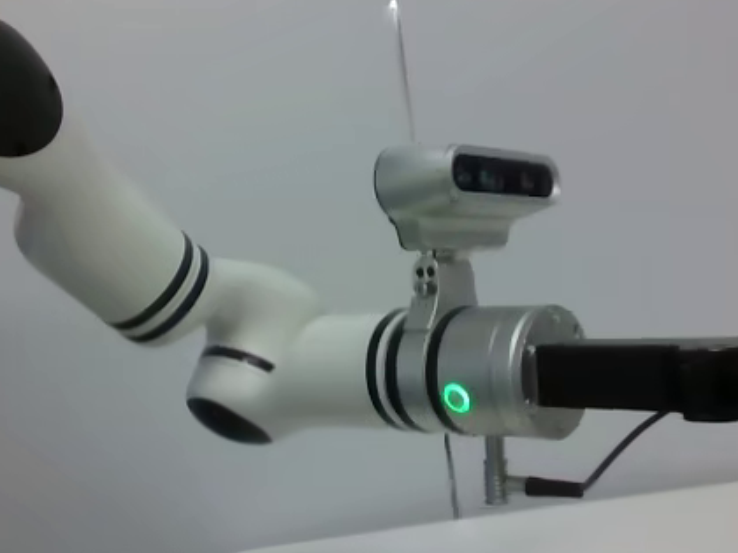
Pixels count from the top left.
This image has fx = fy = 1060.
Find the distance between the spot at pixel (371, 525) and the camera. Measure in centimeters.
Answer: 82.2 centimeters.
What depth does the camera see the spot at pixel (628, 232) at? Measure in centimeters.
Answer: 83.6 centimeters.
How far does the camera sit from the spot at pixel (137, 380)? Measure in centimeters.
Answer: 80.4 centimeters.
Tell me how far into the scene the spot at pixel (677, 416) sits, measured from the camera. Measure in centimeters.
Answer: 84.9 centimeters.
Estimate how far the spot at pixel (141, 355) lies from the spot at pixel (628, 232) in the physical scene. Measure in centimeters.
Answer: 38.7 centimeters.
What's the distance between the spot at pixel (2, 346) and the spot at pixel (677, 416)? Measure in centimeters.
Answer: 52.4 centimeters.
